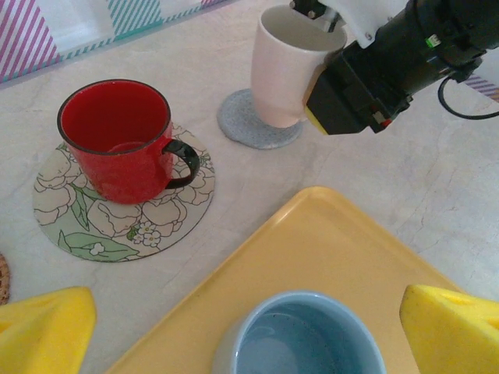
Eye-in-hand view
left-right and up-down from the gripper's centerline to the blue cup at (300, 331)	2 inches right, 6 inches down.
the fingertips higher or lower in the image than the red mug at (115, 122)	Lower.
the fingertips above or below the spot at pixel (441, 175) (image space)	Below.
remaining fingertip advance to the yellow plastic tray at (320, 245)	7 inches.
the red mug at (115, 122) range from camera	12 inches.
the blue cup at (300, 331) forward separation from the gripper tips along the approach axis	4 inches.
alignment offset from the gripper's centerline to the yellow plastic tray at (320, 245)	3 inches right, 4 inches down.
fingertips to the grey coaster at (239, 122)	12 inches.
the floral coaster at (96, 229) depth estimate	11 inches.
